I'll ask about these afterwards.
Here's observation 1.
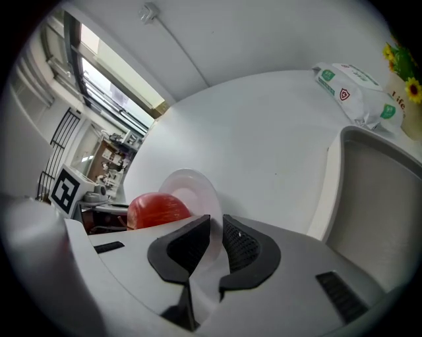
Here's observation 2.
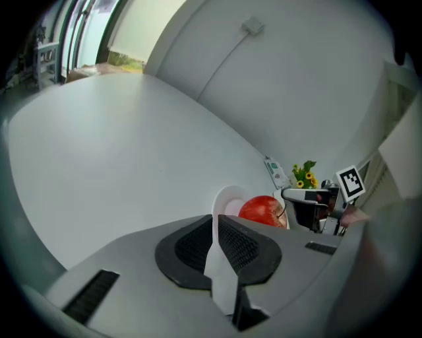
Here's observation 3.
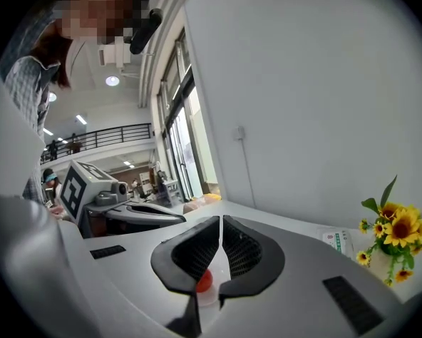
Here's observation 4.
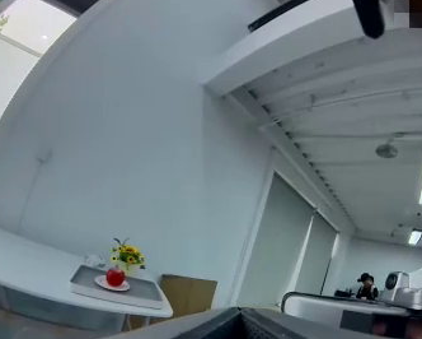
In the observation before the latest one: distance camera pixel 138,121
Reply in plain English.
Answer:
I'd estimate 4321mm.
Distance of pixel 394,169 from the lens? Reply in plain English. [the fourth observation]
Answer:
The depth is 1885mm.
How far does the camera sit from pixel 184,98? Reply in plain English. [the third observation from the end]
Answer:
Roughly 371mm from the viewpoint.
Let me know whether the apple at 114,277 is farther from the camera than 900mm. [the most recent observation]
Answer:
No
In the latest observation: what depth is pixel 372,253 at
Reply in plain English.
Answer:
It's 3366mm away.
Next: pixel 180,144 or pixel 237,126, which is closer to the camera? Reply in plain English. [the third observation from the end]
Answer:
Pixel 180,144 is the nearer one.
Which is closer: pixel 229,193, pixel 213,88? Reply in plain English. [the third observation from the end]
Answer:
Closer: pixel 229,193
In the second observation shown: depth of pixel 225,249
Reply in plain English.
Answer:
Roughly 89mm.
